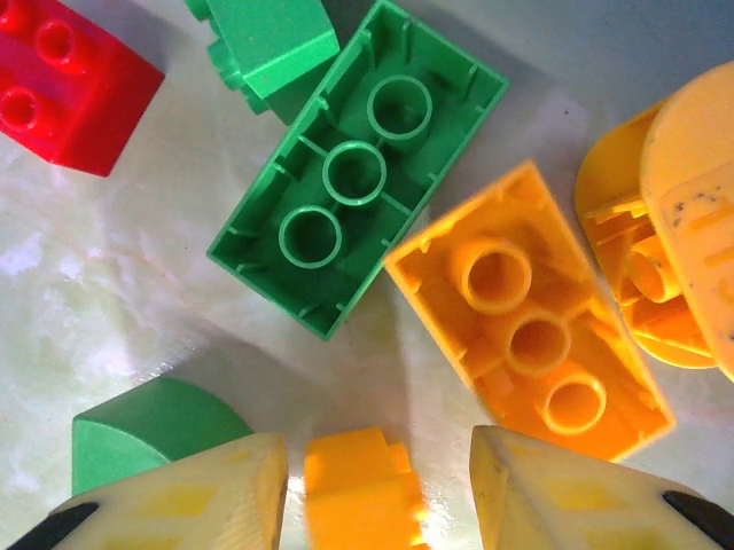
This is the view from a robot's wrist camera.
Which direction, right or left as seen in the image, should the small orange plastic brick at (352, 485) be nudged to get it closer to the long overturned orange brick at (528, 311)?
Right.
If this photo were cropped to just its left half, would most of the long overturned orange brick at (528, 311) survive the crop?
No.
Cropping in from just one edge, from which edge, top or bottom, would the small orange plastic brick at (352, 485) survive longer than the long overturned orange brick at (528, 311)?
Top.
